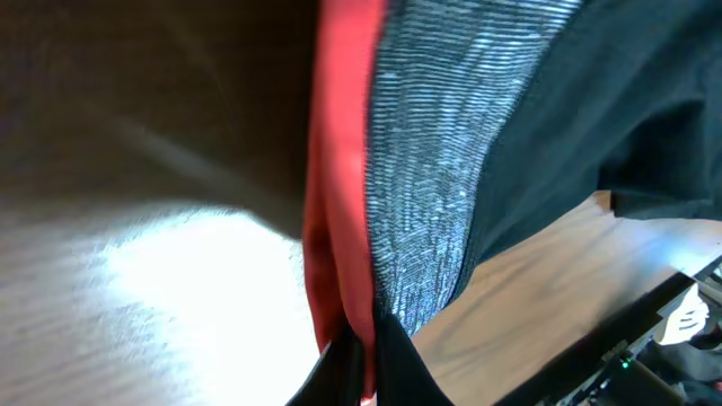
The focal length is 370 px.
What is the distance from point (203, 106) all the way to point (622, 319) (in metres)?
0.50

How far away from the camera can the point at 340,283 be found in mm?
105

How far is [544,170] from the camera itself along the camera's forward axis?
0.16 metres

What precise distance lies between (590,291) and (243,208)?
1.042 ft

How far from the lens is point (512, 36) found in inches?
4.54

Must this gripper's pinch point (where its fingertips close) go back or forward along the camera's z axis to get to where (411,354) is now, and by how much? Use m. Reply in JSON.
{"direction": "back", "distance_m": 0.026}

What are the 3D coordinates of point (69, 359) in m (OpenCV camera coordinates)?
(-0.076, 0.040, 0.094)

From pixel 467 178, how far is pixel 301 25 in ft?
0.27

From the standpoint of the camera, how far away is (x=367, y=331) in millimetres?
83

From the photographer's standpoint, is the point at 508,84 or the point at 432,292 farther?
the point at 432,292

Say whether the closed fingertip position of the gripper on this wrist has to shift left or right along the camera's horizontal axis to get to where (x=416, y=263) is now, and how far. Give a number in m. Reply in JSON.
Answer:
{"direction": "right", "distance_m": 0.021}

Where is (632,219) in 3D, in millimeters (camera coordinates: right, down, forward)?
(200, 12, 271)

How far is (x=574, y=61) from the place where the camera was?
0.457 ft

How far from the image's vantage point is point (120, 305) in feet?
0.31

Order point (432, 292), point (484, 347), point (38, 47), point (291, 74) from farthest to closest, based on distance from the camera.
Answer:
point (484, 347) → point (432, 292) → point (291, 74) → point (38, 47)

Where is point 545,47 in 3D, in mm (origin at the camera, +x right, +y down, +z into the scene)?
(64, -55, 128)

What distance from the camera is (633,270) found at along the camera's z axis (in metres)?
0.35

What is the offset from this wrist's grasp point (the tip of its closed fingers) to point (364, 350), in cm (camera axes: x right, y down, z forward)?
(0.1, -0.2, -1.7)

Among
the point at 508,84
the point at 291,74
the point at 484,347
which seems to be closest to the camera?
the point at 291,74

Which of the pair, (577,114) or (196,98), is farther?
(577,114)

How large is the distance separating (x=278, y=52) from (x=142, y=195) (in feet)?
0.15

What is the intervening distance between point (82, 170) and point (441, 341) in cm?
18.4

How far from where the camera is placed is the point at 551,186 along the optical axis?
0.568ft

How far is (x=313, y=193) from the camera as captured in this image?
10.2cm

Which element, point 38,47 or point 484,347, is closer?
point 38,47

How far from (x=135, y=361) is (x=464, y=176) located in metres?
0.12

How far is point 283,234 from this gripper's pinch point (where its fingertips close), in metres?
0.04
